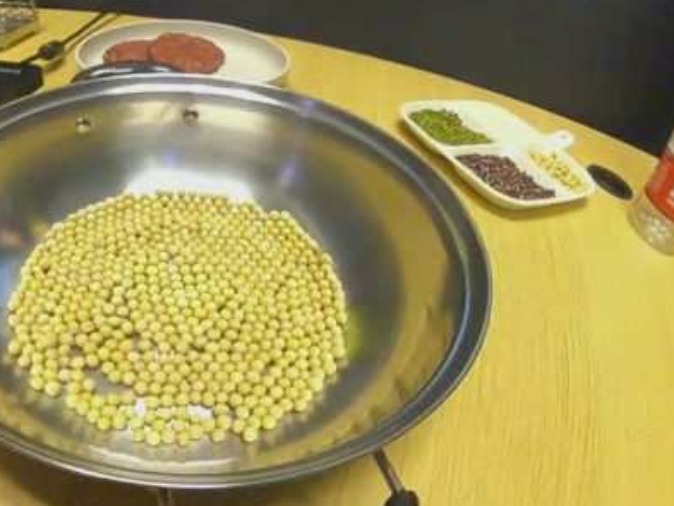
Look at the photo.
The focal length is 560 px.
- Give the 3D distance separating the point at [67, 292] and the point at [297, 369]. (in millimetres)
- 120 mm
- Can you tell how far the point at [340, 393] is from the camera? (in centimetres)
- 24.4 cm
